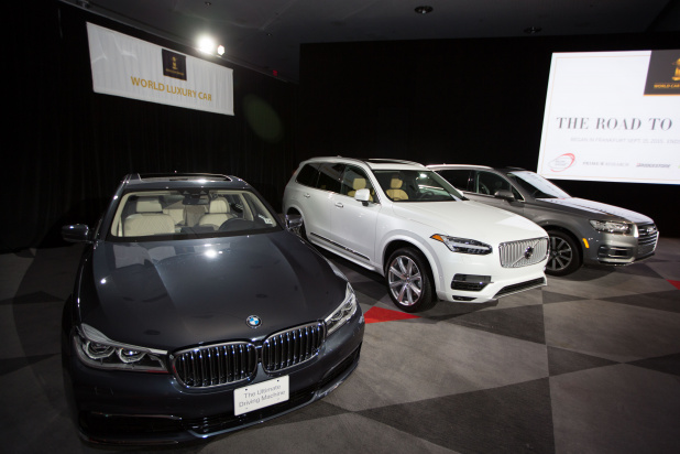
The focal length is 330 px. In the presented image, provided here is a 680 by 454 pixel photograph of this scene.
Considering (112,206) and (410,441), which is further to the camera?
(112,206)

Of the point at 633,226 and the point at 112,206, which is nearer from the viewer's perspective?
the point at 112,206

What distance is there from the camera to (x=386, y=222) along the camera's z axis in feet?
11.2

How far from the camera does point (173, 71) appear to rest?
669 cm

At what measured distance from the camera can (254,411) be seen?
155cm

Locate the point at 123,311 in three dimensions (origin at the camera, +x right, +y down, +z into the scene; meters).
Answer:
(-1.02, 0.40, 1.57)

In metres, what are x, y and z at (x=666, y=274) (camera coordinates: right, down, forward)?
(4.78, 0.70, 4.87)

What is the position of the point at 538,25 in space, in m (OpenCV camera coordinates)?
(4.48, -4.53, 7.50)

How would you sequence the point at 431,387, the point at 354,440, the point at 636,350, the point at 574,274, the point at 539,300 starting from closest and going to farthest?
the point at 354,440
the point at 431,387
the point at 636,350
the point at 539,300
the point at 574,274

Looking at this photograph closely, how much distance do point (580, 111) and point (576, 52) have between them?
4.08ft

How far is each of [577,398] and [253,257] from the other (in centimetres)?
231

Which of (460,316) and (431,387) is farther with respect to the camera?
(460,316)

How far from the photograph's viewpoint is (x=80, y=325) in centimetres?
152

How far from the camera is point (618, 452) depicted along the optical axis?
1.75 m

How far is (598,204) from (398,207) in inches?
141

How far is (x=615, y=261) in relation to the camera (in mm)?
4133

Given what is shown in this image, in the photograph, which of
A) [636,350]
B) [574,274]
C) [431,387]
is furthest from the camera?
[574,274]

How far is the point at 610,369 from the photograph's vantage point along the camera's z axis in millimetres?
2508

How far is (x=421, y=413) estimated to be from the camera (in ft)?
6.50

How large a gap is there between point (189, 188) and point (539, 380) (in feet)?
9.80

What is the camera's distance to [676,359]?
2676 mm

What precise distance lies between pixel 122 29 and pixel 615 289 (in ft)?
28.0

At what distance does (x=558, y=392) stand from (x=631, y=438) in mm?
409
